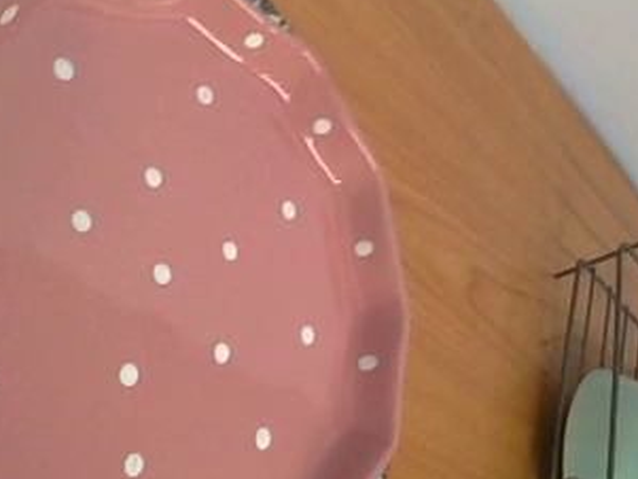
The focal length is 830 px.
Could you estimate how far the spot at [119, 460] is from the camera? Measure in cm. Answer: 22.2cm.
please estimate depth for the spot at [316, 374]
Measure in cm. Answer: 28.8cm.
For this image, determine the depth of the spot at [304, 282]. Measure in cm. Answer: 29.0cm.
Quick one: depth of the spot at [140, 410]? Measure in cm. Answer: 23.0cm.
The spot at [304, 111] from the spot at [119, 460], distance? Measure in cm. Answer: 13.8cm.
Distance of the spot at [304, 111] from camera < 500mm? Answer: Yep.
